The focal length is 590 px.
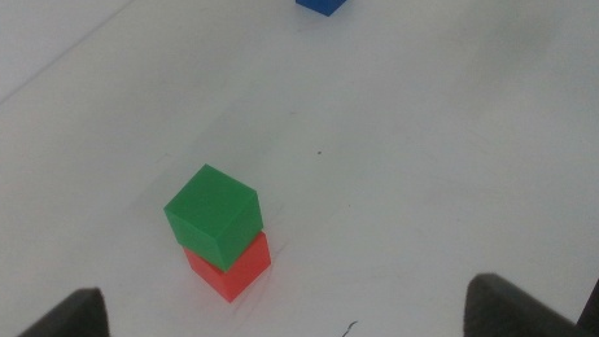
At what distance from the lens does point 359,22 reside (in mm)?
734

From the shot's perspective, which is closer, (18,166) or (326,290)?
(326,290)

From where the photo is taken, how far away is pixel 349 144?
1.991 ft

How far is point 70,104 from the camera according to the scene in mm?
700

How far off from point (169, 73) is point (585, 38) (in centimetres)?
47.4

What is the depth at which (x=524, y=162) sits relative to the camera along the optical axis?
22.17 inches

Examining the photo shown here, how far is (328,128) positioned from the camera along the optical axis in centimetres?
62.8

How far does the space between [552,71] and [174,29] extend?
18.09 inches

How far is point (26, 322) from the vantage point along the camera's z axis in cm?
51.7

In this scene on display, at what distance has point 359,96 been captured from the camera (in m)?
0.650

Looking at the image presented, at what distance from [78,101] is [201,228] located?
0.374m

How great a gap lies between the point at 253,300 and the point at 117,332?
122 millimetres

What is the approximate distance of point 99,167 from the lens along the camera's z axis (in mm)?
635

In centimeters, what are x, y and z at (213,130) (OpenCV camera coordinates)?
(-9.7, -4.3, 65.7)

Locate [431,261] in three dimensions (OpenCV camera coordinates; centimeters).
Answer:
(11.2, 7.9, 50.8)

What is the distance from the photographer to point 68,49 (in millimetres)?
713

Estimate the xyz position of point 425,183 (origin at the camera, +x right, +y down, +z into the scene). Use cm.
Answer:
(11.9, 1.4, 56.1)

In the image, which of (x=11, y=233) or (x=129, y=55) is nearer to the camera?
(x=11, y=233)

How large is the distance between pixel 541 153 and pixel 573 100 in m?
0.080

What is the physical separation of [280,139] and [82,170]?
22.0 centimetres
